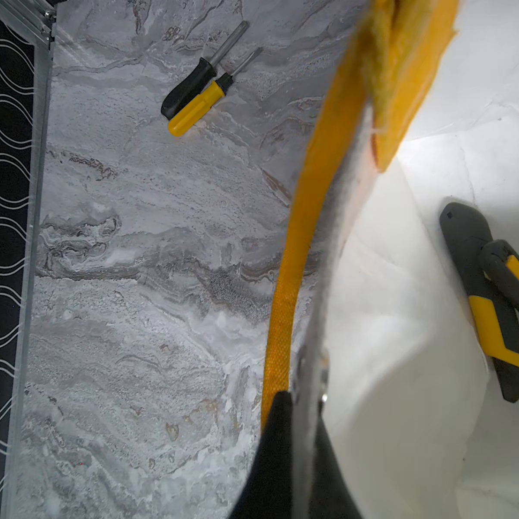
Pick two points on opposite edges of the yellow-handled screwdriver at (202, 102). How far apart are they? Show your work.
True size: about 14.0 cm
Endpoints: (170, 132), (261, 48)
Apparent size = sqrt((261 - 170)^2 + (132 - 48)^2) = 124 px
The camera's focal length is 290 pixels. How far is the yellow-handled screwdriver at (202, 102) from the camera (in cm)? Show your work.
Distance = focal length * true size / apparent size = 290 * 14.0 / 124 = 32.7 cm
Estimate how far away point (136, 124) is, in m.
0.356
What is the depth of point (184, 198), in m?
0.328
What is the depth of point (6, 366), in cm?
34.1
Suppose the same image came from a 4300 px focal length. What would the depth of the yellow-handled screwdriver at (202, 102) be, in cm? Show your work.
Distance = focal length * true size / apparent size = 4300 * 14.0 / 124 = 485.5 cm
